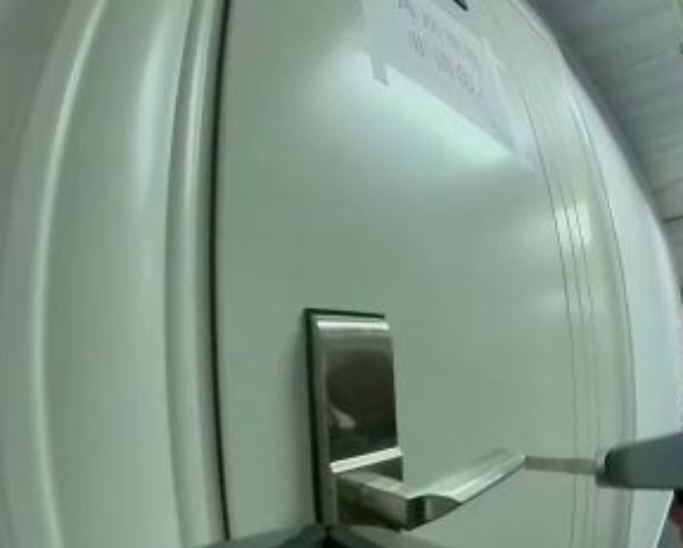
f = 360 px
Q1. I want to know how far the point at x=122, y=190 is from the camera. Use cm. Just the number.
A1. 17.0

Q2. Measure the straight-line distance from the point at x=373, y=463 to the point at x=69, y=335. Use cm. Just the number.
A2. 19.1

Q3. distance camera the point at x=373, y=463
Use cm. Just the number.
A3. 21.2

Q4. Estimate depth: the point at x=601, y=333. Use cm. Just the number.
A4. 60.9

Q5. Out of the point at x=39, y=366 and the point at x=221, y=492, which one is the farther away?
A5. point at x=221, y=492

